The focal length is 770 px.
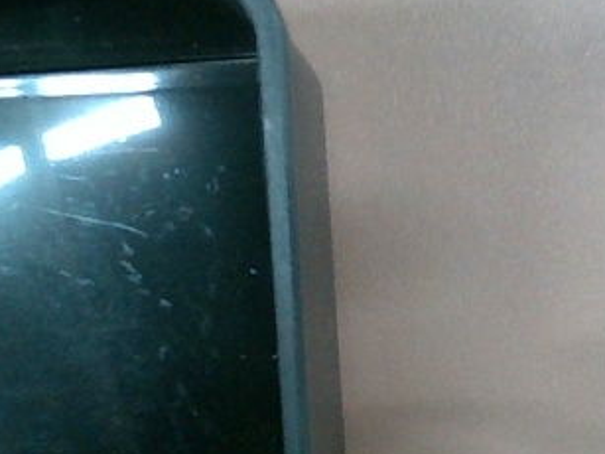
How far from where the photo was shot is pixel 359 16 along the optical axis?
0.212 meters

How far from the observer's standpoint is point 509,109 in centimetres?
21.0

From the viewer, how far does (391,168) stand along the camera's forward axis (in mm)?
218

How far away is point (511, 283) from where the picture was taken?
217 millimetres

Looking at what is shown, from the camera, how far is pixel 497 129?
0.211m

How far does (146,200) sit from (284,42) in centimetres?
11.5

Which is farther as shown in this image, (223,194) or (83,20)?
(223,194)

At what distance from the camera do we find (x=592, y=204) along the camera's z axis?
210 mm

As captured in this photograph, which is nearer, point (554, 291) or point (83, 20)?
point (83, 20)

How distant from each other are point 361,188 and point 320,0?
0.173ft

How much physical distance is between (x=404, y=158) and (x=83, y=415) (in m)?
0.125

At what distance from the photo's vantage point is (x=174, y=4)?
0.145 metres

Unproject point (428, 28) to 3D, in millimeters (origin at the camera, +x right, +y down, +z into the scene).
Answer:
(35, -54, 210)

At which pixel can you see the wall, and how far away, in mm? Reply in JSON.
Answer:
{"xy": [296, 281], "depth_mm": 128}

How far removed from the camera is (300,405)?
130 millimetres

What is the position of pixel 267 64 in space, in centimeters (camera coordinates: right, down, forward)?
(-0.5, -2.5, 11.9)

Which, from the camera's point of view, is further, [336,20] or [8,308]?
[8,308]

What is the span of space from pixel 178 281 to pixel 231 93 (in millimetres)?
57
